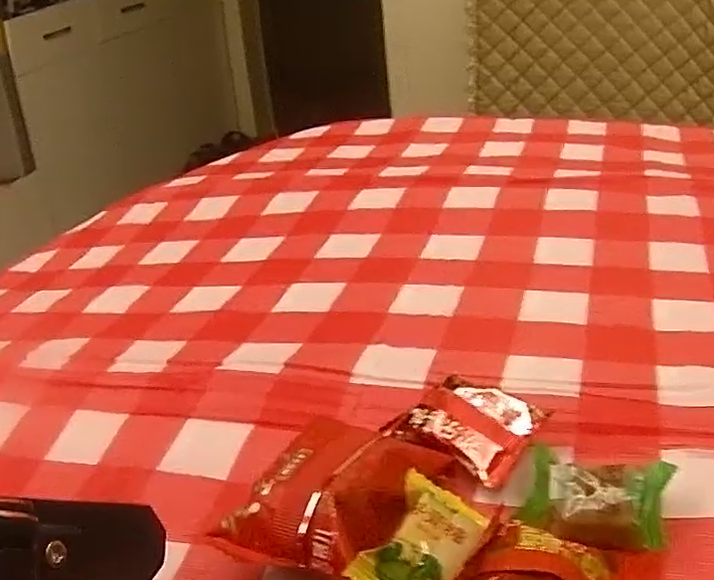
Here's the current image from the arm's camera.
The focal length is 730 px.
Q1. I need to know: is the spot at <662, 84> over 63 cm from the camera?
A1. yep

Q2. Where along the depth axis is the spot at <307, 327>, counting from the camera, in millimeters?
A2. 316 mm.

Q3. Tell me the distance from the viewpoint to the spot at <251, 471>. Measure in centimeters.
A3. Roughly 23.8 cm from the viewpoint.

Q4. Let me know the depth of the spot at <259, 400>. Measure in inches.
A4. Looks like 10.7 in.

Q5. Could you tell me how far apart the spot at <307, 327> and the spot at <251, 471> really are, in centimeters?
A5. ~8.9 cm

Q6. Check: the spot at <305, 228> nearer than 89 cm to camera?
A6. yep

